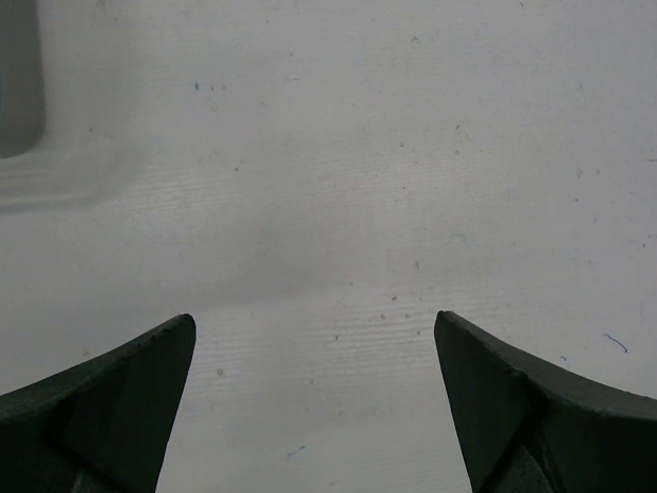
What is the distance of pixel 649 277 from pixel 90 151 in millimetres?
421

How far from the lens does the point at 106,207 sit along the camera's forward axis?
11.19 inches

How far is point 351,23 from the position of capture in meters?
0.29

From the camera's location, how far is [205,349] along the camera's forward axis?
0.951ft

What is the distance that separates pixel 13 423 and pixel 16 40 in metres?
0.31

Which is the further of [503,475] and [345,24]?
[345,24]

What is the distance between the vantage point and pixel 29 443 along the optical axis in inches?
2.67

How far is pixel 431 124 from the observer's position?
0.975ft

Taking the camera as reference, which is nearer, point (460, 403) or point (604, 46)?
point (460, 403)

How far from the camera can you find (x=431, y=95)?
11.69 inches

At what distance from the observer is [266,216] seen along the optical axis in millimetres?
291

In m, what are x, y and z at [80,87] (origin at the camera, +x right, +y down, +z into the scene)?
(-0.168, -0.108, 0.282)

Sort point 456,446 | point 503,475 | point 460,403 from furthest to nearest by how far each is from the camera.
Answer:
point 456,446 > point 460,403 > point 503,475

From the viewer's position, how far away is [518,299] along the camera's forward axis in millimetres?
303

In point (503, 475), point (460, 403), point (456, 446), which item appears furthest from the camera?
point (456, 446)

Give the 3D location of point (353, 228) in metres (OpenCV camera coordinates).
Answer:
(0.018, -0.013, 0.295)

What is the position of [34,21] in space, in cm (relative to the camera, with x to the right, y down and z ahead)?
(-19.6, -15.0, 27.9)

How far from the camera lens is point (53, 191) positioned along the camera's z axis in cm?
28.2

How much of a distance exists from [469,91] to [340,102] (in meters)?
0.10

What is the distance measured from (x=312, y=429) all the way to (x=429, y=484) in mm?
99

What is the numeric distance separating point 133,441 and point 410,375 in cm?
23.0

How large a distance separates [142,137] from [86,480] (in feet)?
0.82
